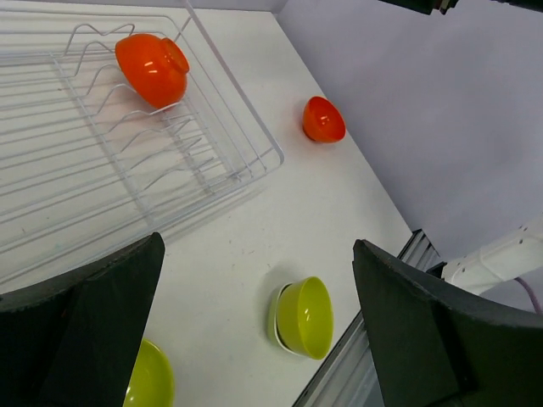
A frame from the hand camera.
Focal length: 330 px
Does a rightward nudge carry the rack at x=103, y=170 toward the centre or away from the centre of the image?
toward the centre
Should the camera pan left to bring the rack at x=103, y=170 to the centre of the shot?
yes
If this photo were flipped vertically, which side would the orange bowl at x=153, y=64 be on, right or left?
left
